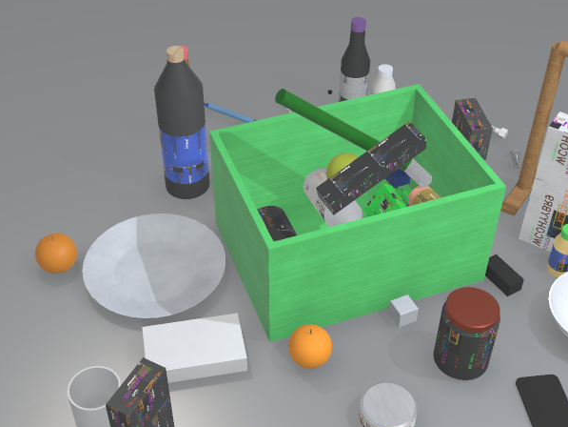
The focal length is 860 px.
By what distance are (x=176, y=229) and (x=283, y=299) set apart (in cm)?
32.4

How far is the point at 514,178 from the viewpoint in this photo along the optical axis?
1723mm

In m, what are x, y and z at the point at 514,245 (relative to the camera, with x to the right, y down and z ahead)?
(0.421, 0.058, 1.588)

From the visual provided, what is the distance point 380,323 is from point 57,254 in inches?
22.34

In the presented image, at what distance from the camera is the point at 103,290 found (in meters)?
1.484

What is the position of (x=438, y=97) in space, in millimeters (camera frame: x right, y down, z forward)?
(342, -257, 1920)

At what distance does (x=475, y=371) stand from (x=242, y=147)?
1.774ft

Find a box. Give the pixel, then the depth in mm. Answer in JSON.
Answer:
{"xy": [143, 408], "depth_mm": 1144}

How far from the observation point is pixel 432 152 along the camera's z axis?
1.568 m

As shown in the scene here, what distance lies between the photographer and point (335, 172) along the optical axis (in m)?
1.461

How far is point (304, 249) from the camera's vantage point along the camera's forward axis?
4.266 feet

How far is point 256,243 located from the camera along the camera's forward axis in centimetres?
134.0

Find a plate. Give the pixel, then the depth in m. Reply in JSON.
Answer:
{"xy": [153, 265], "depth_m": 1.541}

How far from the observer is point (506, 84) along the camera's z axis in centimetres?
195.7

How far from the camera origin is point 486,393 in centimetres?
135.4

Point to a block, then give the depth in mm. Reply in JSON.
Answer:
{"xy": [398, 178], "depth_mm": 1553}

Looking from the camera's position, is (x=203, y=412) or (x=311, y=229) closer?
(x=203, y=412)

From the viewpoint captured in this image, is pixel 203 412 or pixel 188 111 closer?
pixel 203 412

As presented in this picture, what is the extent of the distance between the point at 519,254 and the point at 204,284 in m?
0.573
